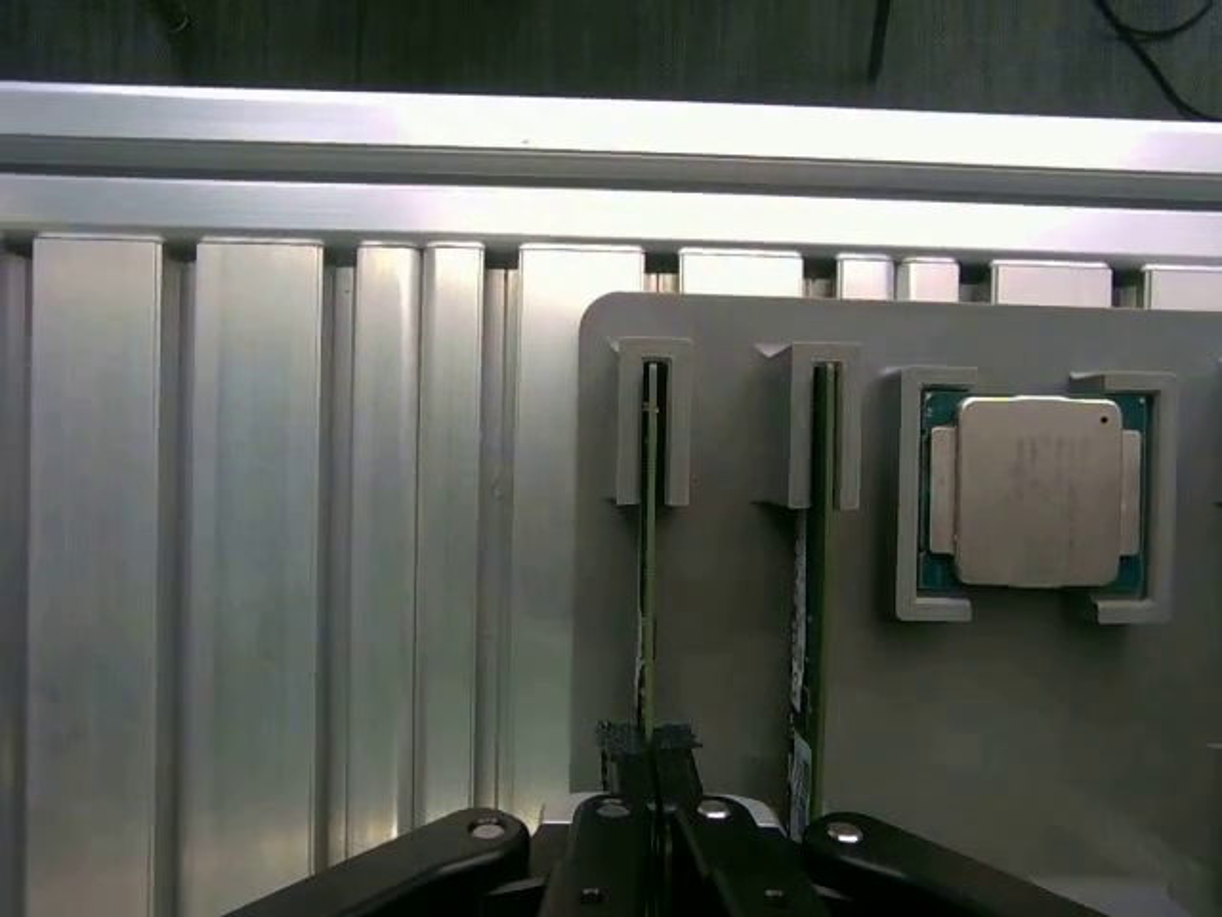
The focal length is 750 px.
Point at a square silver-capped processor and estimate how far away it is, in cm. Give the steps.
Position in the image: (1037, 507)
Opposite edges: (1036, 587), (1041, 398)
Span in pixels = sqrt((1041 - 1036)^2 + (587 - 398)^2) = 189 px
Actual span ≈ 4.3 cm
Depth = focal length * actual span / span in pixels = 750 * 4.3 / 189 = 17.1 cm
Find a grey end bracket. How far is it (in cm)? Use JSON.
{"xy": [638, 352], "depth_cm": 15.9}
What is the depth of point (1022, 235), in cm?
19.0
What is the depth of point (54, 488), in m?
0.182
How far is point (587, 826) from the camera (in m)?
0.103
